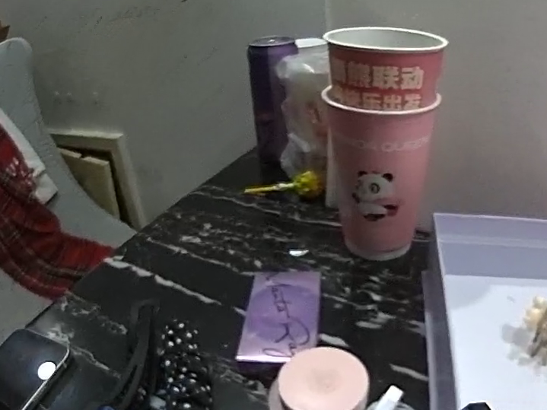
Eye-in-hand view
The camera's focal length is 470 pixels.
**To tow the polka-dot scrunchie over to the purple palette, which way should the robot drag it, left or right?**
right

**A vertical line sweeps across the photo from right to left. Which does it reach last, the polka-dot scrunchie or the pink round compact?**
the polka-dot scrunchie

